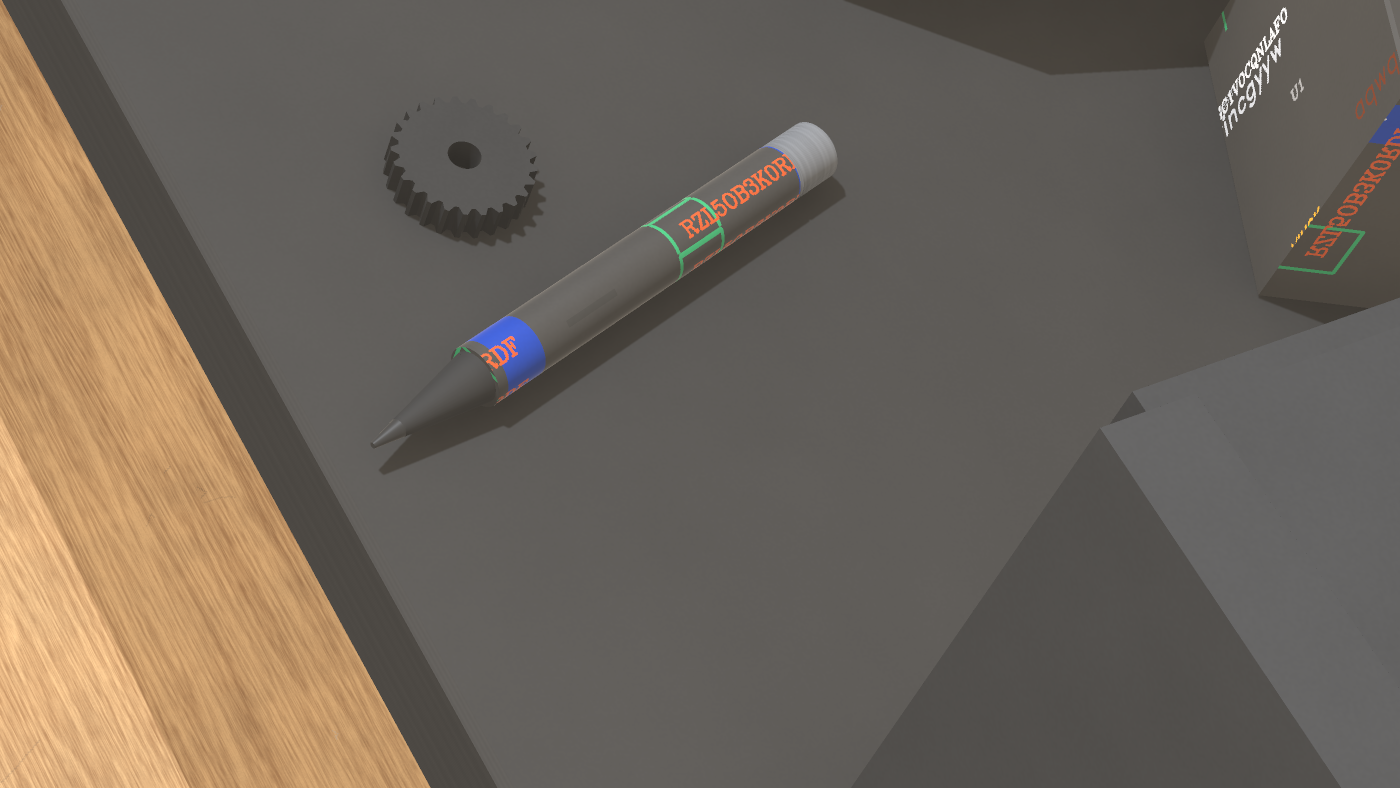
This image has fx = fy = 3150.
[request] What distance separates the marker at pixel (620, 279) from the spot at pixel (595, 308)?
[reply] 0.009 meters
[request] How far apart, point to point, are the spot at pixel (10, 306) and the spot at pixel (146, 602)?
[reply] 0.161 meters
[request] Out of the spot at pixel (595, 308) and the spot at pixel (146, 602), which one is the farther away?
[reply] The spot at pixel (146, 602)
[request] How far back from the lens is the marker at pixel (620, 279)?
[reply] 0.621 meters
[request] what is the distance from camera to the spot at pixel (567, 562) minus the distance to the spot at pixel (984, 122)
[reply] -0.096 meters
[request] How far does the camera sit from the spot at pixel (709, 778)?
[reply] 0.577 meters
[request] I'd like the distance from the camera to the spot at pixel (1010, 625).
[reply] 0.432 meters
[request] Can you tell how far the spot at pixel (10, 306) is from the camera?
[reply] 1.414 meters
